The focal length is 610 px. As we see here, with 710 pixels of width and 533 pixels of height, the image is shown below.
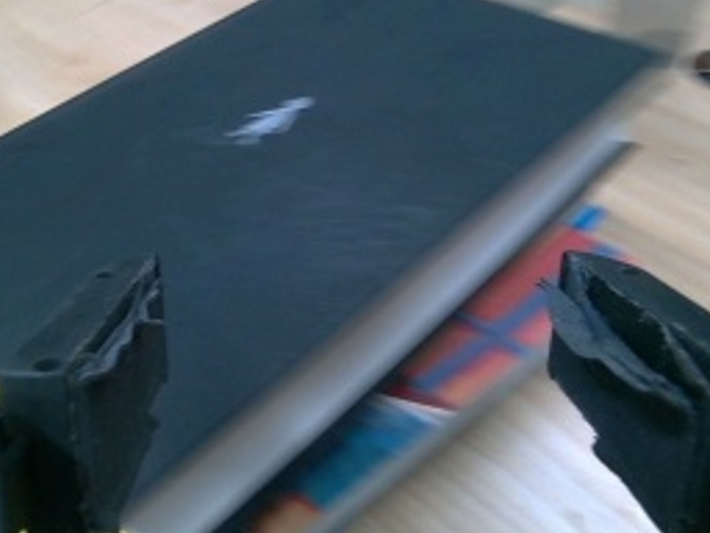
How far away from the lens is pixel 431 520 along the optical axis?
0.21 m

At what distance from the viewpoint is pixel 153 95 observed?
0.21 m

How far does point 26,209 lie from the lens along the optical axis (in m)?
0.18

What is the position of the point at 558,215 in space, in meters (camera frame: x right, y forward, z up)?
(0.071, 0.217, 0.018)

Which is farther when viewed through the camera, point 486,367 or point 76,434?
point 486,367

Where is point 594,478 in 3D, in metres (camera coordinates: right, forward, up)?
(0.085, 0.224, -0.075)

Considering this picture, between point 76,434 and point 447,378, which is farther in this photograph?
point 447,378

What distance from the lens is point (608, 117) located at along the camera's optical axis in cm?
20.6

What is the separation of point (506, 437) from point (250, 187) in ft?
0.44

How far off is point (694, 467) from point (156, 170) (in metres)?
0.17

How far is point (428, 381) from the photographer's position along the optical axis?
0.19 metres

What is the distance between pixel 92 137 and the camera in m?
0.20

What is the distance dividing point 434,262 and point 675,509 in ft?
0.34

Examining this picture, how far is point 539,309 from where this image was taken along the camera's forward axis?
20.3cm

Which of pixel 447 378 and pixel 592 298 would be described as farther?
pixel 447 378

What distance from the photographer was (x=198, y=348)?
146mm

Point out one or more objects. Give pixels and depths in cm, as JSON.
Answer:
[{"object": "black hardcover", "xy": [275, 176], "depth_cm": 18.6}]

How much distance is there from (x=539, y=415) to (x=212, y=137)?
0.16m
